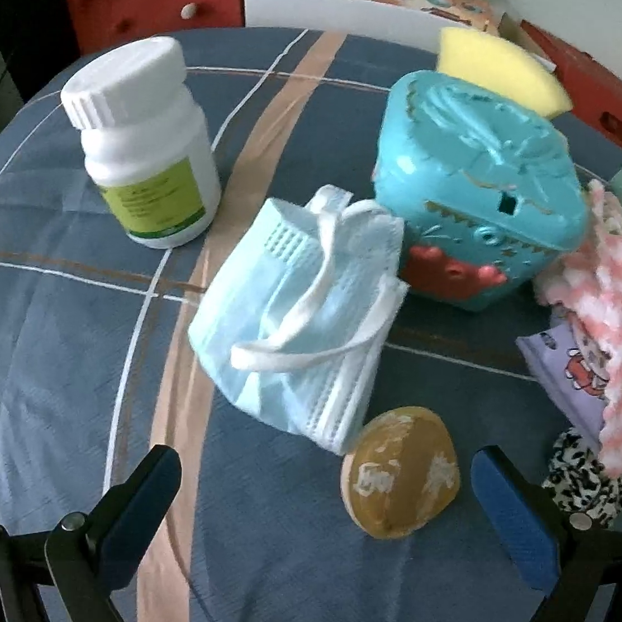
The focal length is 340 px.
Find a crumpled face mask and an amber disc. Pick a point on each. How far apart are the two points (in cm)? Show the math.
Crumpled face mask: at (304, 324), depth ~ 10.2 cm
Amber disc: at (402, 489), depth ~ 11.5 cm
Gap across the image ~ 6.7 cm
Depth gap = 11.5 - 10.2 = 1.3 cm
Straight-line distance = sqrt(gap across the image**2 + depth gap**2) = sqrt(6.7**2 + 1.3**2) = 6.8 cm
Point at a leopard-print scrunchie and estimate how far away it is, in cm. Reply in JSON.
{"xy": [583, 486], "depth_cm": 11.2}
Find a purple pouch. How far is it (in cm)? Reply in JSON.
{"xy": [566, 374], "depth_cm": 12.0}
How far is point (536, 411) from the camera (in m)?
0.151
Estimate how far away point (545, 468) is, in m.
0.143
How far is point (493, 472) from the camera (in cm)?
8.6
